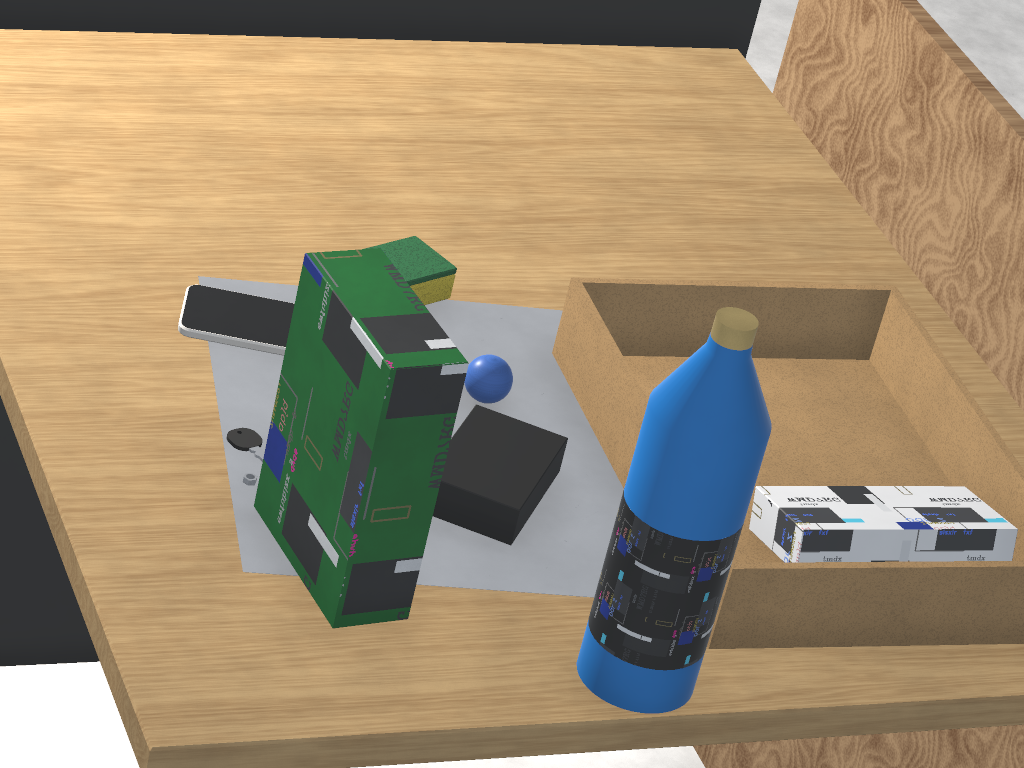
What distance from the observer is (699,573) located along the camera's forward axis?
231.4cm

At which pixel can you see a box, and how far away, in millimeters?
[879, 524], 2541 millimeters

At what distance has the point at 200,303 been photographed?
270.4 centimetres

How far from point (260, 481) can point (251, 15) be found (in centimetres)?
78.5

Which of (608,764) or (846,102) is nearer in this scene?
(846,102)

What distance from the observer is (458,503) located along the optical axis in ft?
8.254

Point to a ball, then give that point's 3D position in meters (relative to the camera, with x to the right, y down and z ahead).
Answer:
(488, 379), at (-0.019, -0.004, 2.656)

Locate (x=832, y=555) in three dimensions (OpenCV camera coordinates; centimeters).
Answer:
(24.5, 13.1, 252.4)

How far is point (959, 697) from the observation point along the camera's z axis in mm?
2474

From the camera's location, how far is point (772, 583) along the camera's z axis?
2439 millimetres

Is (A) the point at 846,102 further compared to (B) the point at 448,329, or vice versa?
(A) the point at 846,102

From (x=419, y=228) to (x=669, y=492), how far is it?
684mm

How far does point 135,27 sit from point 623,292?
62.6 cm

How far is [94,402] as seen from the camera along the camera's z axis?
8.417 ft

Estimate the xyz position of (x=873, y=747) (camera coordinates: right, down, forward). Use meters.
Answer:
(0.356, 0.358, 3.242)

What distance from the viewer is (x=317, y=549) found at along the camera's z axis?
7.856 feet

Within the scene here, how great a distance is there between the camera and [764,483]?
2662mm

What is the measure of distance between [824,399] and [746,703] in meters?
0.450

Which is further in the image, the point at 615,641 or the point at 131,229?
the point at 131,229
